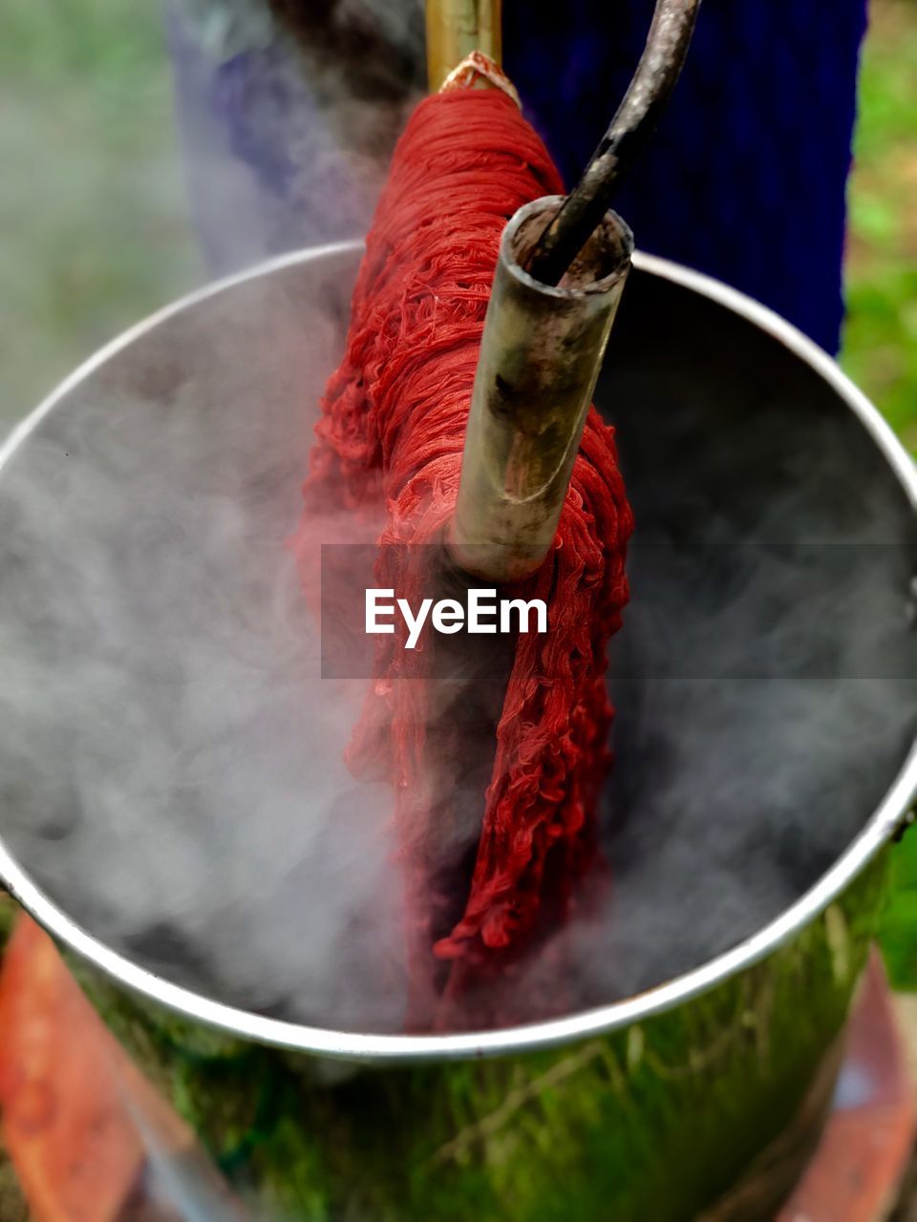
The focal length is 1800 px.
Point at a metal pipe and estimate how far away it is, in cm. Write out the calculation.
Pixel: (532, 393)
Opposite edges: (488, 577), (562, 200)
Apparent size = sqrt((562 - 488)^2 + (577 - 200)^2) = 384 px
Physical size ≈ 14.9 cm
Depth = focal length * physical size / apparent size = 1800 * 14.9 / 384 = 69.8 cm
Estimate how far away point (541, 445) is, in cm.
71.7
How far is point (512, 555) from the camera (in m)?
0.790
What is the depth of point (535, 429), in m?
0.708
